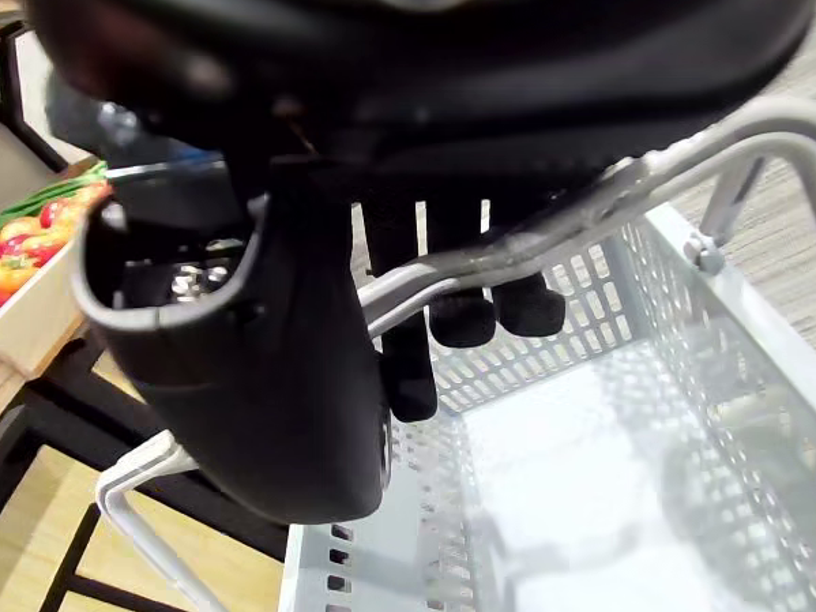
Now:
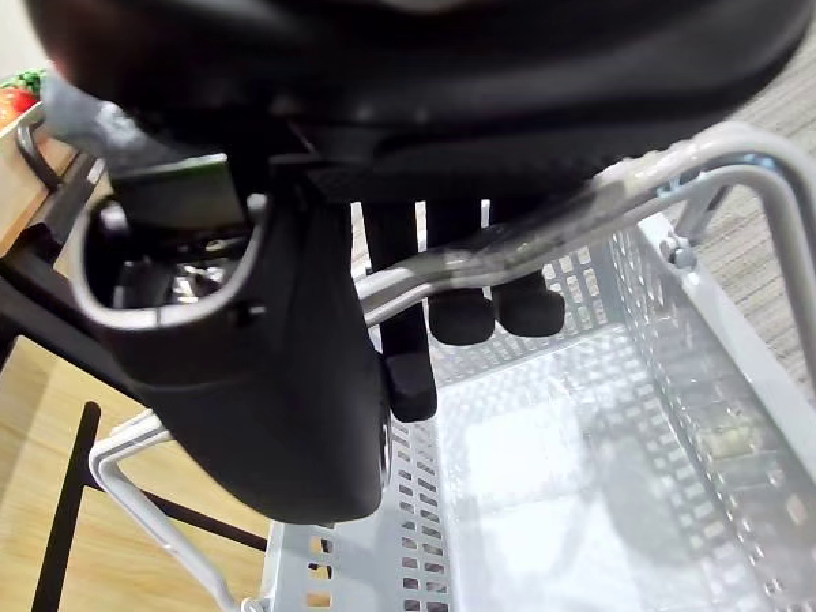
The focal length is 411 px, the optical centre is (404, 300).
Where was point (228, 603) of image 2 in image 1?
out of view
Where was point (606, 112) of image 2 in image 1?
on the gripper
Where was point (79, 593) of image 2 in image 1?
out of view
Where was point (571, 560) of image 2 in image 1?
out of view
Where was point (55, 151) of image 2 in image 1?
hidden
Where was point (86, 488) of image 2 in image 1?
[70, 595]
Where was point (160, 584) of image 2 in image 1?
out of view
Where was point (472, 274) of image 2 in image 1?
moved
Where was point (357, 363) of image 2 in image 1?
on the gripper
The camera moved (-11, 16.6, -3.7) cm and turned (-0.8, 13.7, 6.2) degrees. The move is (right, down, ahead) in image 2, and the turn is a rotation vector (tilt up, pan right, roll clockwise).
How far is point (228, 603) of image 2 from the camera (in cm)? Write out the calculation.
Same point in image 1: out of view, so can't triangulate
Depth by eye ≈ 19.9 cm
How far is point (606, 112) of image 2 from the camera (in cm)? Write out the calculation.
Same point in image 1: it moves with the camera, so can't triangulate
Depth by eye ≈ 5.1 cm
